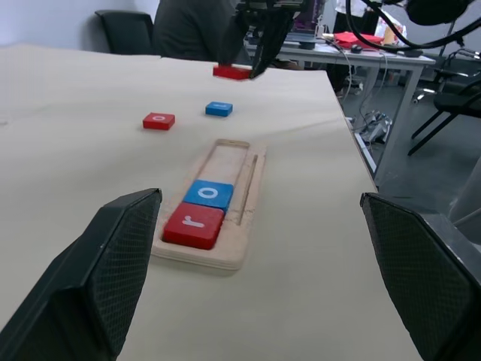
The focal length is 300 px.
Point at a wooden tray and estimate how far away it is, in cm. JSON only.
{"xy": [233, 162], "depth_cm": 26.2}
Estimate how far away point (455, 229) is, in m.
0.067
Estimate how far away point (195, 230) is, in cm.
17.0
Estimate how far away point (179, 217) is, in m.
0.180
